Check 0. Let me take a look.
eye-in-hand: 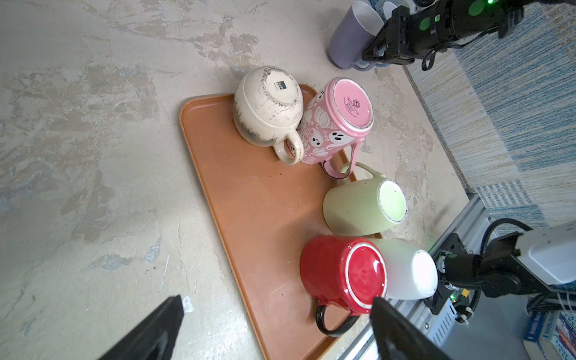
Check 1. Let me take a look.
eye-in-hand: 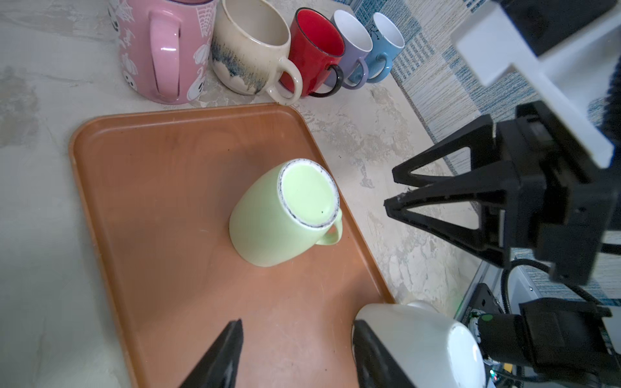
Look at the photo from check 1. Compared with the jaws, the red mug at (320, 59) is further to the right in the image.
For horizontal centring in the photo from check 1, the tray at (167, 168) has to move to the right.
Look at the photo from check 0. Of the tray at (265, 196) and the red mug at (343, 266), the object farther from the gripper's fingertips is the tray.
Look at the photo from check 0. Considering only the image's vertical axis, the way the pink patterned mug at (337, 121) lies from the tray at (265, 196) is up.
